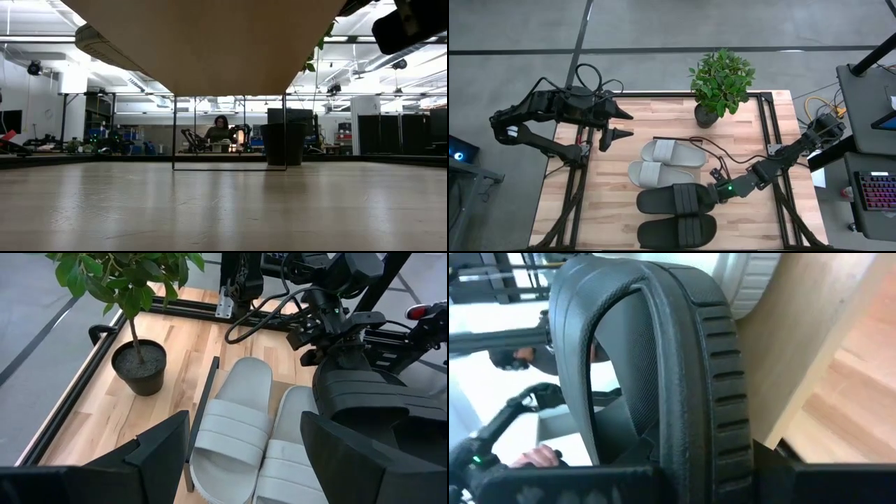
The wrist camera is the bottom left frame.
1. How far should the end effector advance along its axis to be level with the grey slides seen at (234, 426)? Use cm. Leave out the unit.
17.7
